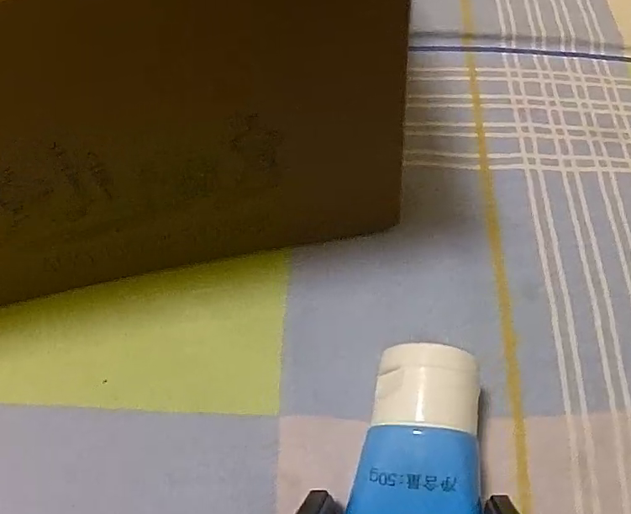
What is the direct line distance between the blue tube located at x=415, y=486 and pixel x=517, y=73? My estimate is 7.5 inches.
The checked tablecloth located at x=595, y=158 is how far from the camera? It's about 8.9 inches away.
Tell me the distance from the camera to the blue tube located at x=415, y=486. About 5.4 inches.
